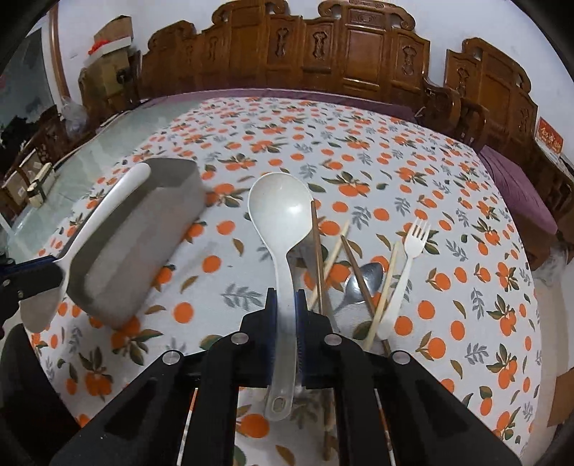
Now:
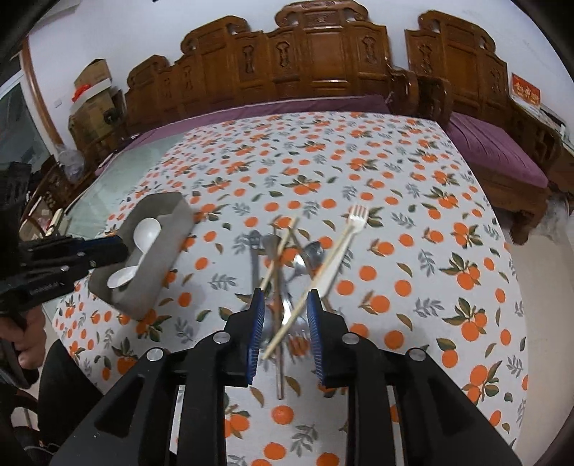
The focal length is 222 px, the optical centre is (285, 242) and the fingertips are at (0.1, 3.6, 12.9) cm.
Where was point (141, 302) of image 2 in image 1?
[122, 302]
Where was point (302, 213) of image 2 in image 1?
[351, 219]
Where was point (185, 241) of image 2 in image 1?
[190, 228]
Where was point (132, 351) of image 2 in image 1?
[104, 368]
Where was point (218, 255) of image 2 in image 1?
[237, 257]
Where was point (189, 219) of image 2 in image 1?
[199, 199]
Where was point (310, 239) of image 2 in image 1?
[364, 257]
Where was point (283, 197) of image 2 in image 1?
[326, 194]
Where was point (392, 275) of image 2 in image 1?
[449, 315]
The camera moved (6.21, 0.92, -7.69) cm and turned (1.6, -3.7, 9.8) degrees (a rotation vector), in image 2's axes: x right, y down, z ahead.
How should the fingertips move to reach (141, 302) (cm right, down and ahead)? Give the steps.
Match in image 1: (122, 302)
Lens distortion: too large to triangulate
Estimated depth: about 24.1 cm
Right of the camera: about -19.1 cm
Down from the camera: about 8.0 cm
From the fingertips = (right, down, depth) - fingertips = (-19.1, 8.0, 24.1) - (0.1, 3.6, 12.9) = (-19.2, 4.4, 11.2) cm
Between the fingers? no
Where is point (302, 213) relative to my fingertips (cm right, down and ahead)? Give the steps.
Match in image 1: (351, 219)
Lens distortion: small
With the camera's turn undone = (351, 219) rotated by (-1.6, 3.7, -9.8) degrees = (362, 212)
Parallax in x = 362 - 302 = 60 px
Pixels from centre = 362 - 285 = 77 px
Depth = (focal length * move right - pixels from centre * move ahead) / parallax = (222 * 6.21 - 77 * (-7.69)) / 60 = (1378.62 - (-592.13)) / 60 = 1970.75 / 60 = 32.8 cm
Right of the camera = (x - centre x) * depth / focal length = (302 - 285) * 32.8 / 222 = 2.5 cm
Down from the camera = (y - centre y) * depth / focal length = (213 - 242) * 32.8 / 222 = -4.3 cm
From the fingertips = (right, down, depth) - fingertips = (2.5, -4.3, 32.8) - (0.1, 3.6, 12.9) = (2.4, -7.9, 19.9) cm
Between the fingers? no
